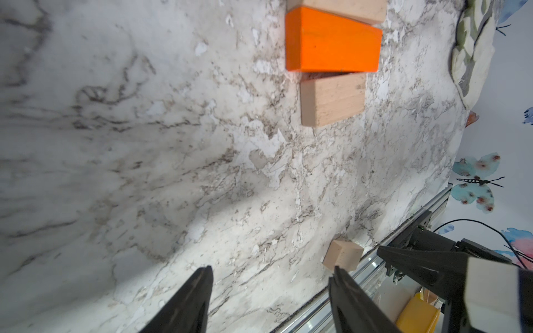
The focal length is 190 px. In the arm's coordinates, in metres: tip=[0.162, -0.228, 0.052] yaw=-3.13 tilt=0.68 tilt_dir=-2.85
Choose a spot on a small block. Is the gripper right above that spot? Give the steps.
Small block: pixel (332, 97)
Where the gripper would land: (231, 234)
Offset right in the image: about 0.073 m
Offset up in the image: about 0.082 m
Image right, in the arm's axes = (cos(yaw), sin(yaw)) = (cos(-3.13), sin(-3.13)) = (-1.000, -0.012)
Image up, in the arm's axes = (-sin(yaw), cos(yaw)) = (0.012, -1.000)
Move = offset right * image right + offset up * image up = 0.073 * (-1.000, -0.012) + 0.082 * (0.012, -1.000) = (-0.072, -0.083) m
New position = tip + move = (0.162, -0.228) + (-0.072, -0.083) = (0.090, -0.311) m
Distance to move = sqrt((-0.072)^2 + (-0.083)^2) = 0.110 m
Lined up (within 0.02 m)? 0.110 >= 0.02, so no
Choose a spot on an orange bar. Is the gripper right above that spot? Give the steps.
Orange bar: pixel (332, 43)
Where the gripper would land: (231, 234)
Offset right in the image: about 0.067 m
Offset up in the image: about 0.112 m
Image right, in the arm's axes = (cos(yaw), sin(yaw)) = (cos(-3.13), sin(-3.13)) = (-1.000, -0.012)
Image up, in the arm's axes = (-sin(yaw), cos(yaw)) = (0.012, -1.000)
Move = offset right * image right + offset up * image up = 0.067 * (-1.000, -0.012) + 0.112 * (0.012, -1.000) = (-0.066, -0.113) m
New position = tip + move = (0.162, -0.228) + (-0.066, -0.113) = (0.096, -0.341) m
Distance to move = sqrt((-0.066)^2 + (-0.113)^2) = 0.131 m
Lined up (within 0.02 m)? 0.131 >= 0.02, so no
